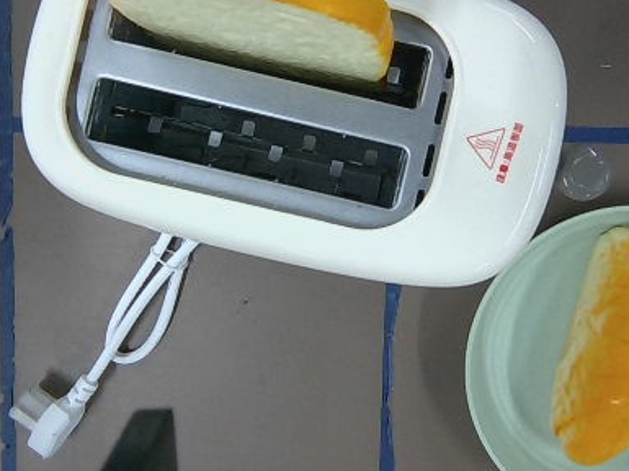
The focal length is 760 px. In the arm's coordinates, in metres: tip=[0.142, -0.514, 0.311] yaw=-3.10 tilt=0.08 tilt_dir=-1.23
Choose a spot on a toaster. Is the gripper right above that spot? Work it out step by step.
Toaster: at (409, 179)
Spot straight below the gripper: (384, 282)
Gap right in the picture ≈ 0.011 m
Gap up in the picture ≈ 0.043 m
Picture right, in the arm's axes = (cos(yaw), sin(yaw)) = (cos(-3.10), sin(-3.10)) = (-0.999, -0.042)
Picture up, in the arm's axes = (-sin(yaw), cos(yaw)) = (0.042, -0.999)
Move = gap right × picture right + gap up × picture up = 0.011 × (-0.999, -0.042) + 0.043 × (0.042, -0.999) = (-0.009, -0.043) m
Goal = tip + move = (0.142, -0.514) + (-0.009, -0.043) = (0.133, -0.557) m
Distance to move = √((-0.009)² + (-0.043)²) = 0.044 m
Lined up (within 0.02 m)? 0.044 ≥ 0.02, so no
